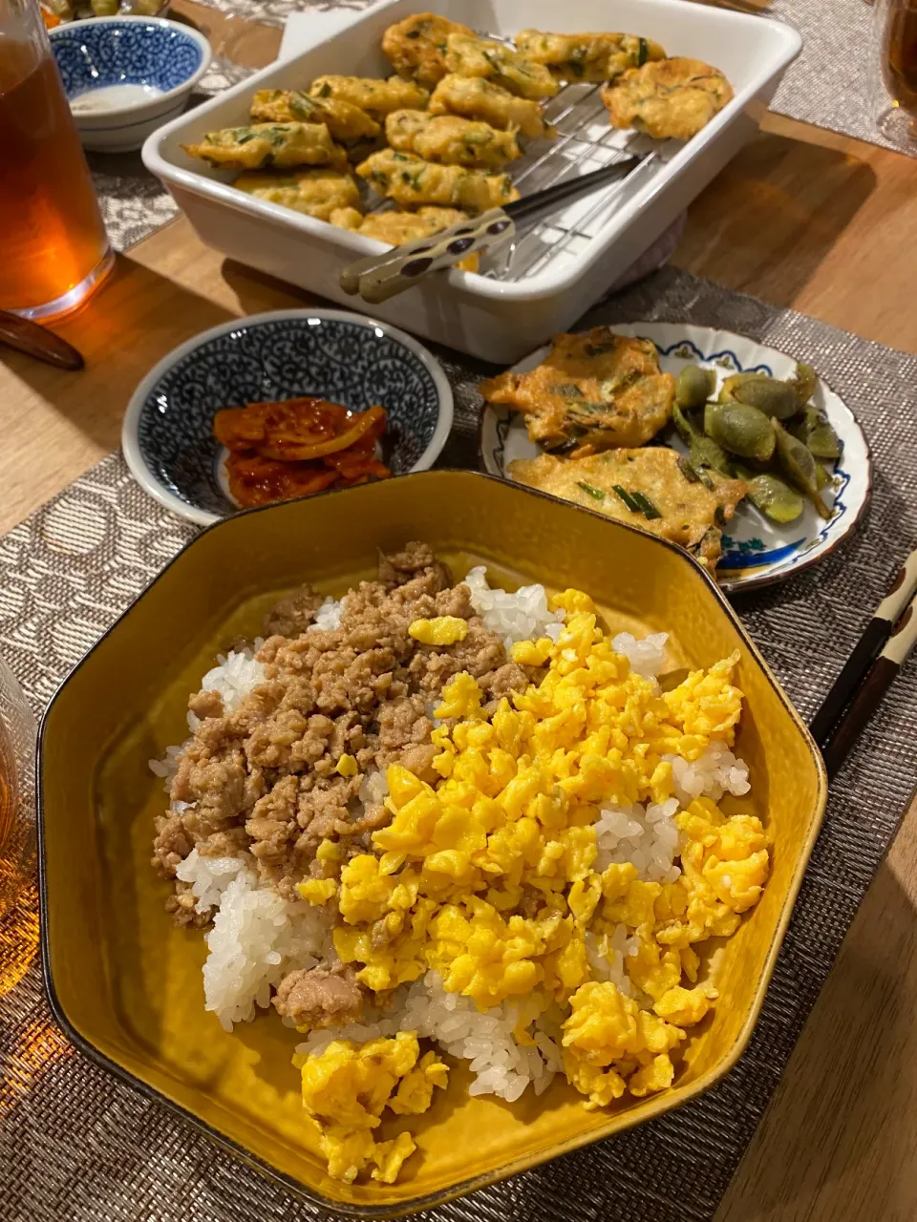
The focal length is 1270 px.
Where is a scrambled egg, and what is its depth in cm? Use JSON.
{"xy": [540, 874], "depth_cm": 33.1}
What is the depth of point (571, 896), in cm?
32.9
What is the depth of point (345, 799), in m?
0.352
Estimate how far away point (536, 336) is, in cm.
47.5
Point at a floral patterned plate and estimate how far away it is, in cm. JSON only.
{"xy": [746, 528], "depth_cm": 42.8}
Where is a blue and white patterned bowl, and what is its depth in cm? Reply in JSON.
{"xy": [278, 375], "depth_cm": 46.8}
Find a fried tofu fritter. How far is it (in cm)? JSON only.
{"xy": [651, 485], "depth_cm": 42.6}
